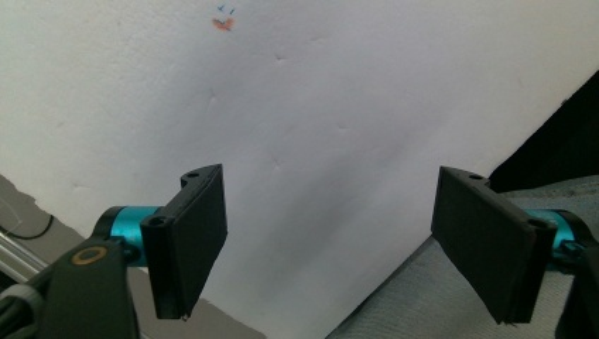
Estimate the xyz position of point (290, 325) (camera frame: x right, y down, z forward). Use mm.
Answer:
(-5, 89, 174)

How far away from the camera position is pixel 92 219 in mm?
165

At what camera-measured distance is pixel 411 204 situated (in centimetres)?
15.7

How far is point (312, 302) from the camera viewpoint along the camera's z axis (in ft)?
0.560

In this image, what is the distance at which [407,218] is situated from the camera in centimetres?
15.8

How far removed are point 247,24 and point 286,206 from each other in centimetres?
9.0

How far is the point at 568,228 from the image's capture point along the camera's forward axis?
0.251ft

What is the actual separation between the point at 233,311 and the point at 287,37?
5.87 inches

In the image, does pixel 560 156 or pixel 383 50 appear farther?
pixel 560 156

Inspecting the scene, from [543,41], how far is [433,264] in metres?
0.118

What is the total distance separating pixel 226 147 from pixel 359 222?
78 millimetres

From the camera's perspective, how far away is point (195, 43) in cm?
14.4

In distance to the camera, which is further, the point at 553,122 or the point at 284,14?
the point at 553,122

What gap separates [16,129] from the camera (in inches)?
6.12

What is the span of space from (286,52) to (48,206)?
15.0 centimetres

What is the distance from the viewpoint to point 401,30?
139 mm

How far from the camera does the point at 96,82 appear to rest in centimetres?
14.9

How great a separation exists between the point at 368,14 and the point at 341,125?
5.1cm

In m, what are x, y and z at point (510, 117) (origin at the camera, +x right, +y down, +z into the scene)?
(0.101, -0.025, 0.146)

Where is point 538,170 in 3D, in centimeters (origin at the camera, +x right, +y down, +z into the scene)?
(13.8, 0.0, 17.5)
